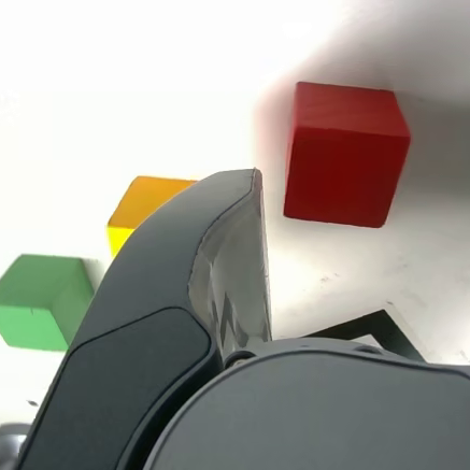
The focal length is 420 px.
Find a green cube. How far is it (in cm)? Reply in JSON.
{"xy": [38, 303], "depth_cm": 22.4}
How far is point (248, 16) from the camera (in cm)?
15.8
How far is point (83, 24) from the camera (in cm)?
16.6
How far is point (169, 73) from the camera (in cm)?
17.5
